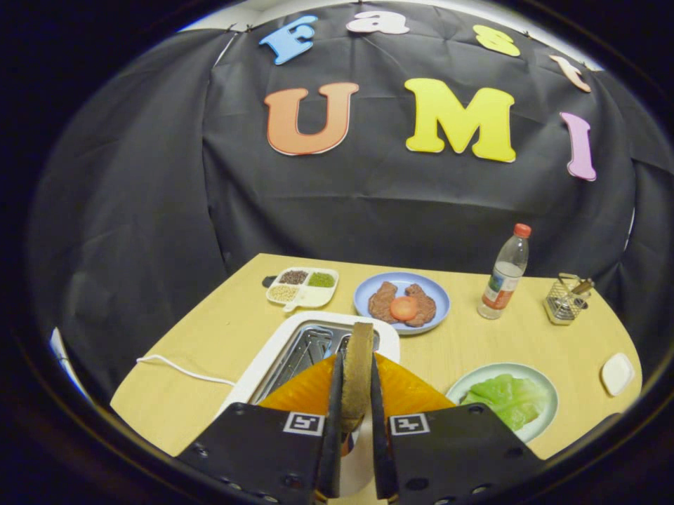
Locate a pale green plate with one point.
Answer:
(547, 389)

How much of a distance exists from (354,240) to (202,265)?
0.580 metres

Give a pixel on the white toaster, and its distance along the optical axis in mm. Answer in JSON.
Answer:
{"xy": [271, 368], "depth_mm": 148}

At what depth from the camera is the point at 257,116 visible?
608 mm

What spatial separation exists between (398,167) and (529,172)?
452 mm

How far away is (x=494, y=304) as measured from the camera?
0.364m

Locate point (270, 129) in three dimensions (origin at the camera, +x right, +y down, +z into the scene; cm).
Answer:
(-23.6, -47.2, 62.7)

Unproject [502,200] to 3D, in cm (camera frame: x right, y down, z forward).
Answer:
(51.4, -19.5, 55.4)

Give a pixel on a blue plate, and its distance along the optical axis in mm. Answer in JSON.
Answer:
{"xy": [439, 298], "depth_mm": 455}

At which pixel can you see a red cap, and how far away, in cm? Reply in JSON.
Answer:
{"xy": [522, 230], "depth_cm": 29.8}

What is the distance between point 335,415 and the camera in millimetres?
69

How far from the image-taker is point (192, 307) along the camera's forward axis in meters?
0.719

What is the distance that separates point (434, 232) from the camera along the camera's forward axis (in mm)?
659

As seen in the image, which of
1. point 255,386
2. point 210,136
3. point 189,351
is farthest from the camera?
point 210,136

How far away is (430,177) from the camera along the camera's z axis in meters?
0.600

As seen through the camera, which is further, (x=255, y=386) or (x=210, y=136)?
(x=210, y=136)

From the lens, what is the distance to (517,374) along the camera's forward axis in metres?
0.216

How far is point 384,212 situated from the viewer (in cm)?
67.5

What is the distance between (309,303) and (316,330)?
0.868ft

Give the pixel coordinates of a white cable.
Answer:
[182, 369]

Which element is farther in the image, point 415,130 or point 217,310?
point 415,130

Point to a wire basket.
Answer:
[566,299]

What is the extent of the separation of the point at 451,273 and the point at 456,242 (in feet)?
0.464
